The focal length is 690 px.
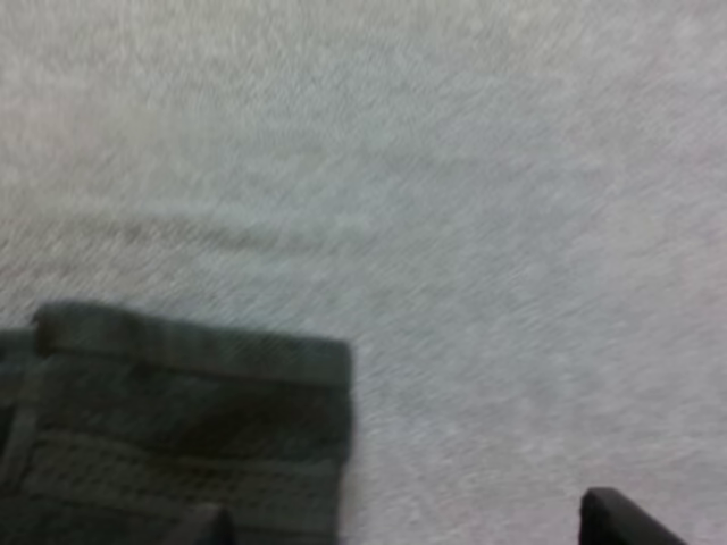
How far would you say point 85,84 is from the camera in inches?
11.08

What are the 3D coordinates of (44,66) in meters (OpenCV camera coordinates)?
(-0.134, -0.087, 0.279)

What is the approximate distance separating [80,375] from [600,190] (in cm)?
23.6

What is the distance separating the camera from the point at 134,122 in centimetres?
28.3

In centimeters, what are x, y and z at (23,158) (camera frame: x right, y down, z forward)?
(-13.8, -4.9, 27.0)

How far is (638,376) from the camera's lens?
1.014 feet

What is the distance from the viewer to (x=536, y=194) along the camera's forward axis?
1.041 ft

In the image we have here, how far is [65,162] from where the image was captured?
27.3 cm

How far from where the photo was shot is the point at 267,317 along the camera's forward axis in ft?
0.902

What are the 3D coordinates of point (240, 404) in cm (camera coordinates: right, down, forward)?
(-5.2, 4.5, 25.9)

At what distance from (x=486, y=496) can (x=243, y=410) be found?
10.5cm

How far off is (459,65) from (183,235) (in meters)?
0.148

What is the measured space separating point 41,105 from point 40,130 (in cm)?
1.1

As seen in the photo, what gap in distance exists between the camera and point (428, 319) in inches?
11.57

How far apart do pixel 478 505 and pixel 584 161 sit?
164 millimetres

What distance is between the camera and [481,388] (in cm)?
29.2

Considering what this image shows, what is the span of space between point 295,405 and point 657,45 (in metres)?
0.252

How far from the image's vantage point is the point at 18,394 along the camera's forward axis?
0.244m
